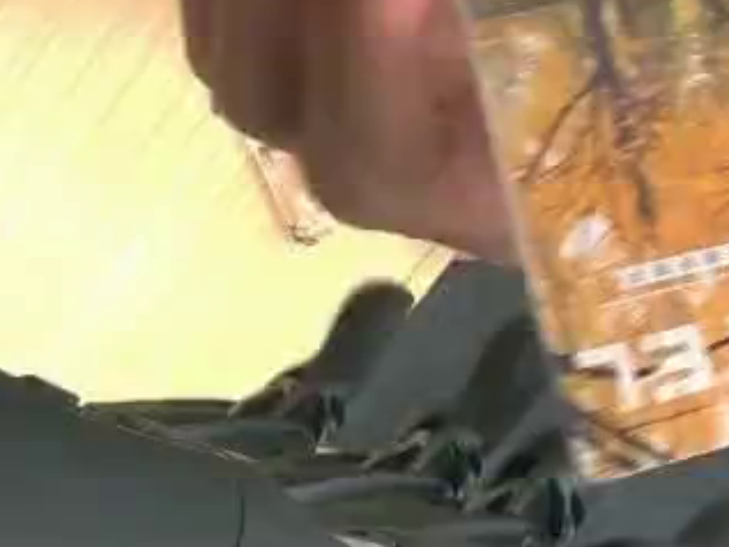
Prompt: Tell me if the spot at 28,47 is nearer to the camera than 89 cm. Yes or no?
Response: yes

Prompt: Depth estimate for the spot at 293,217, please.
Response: roughly 45.9 cm

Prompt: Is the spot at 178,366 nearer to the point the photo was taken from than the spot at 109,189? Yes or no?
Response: no

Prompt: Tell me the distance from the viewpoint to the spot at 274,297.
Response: roughly 48.0 cm

